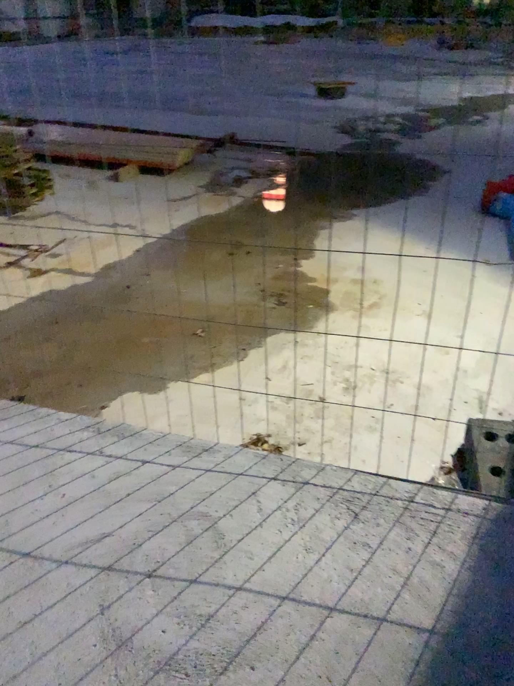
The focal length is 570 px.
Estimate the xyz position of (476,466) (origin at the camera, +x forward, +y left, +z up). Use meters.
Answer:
(2.20, -0.85, -0.51)

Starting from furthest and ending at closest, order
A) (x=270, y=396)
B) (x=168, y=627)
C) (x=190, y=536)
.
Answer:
(x=270, y=396)
(x=190, y=536)
(x=168, y=627)

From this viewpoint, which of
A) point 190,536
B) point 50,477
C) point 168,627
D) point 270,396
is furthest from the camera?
point 270,396

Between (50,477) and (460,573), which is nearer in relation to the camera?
(460,573)

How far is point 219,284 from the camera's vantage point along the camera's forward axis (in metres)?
4.03

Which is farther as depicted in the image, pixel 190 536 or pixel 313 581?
pixel 190 536

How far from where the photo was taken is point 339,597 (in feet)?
5.13

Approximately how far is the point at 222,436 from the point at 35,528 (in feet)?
3.37

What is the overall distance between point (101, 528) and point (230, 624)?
21.7 inches

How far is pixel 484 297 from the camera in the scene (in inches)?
143

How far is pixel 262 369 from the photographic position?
3045 mm

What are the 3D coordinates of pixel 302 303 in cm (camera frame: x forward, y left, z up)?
(373, -31, 21)

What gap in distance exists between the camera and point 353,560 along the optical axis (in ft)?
5.47

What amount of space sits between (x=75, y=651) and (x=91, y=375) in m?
1.73

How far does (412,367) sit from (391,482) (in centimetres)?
121

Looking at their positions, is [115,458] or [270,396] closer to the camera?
[115,458]

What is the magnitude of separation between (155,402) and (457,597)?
5.51 feet

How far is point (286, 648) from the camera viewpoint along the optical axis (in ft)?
4.78

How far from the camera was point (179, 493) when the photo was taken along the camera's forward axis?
6.40ft

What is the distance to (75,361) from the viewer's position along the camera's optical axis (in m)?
3.19

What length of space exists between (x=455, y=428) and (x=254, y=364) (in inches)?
42.4

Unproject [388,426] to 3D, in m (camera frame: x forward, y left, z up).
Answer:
(2.64, -0.61, -0.42)

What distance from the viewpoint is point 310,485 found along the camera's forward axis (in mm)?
1948
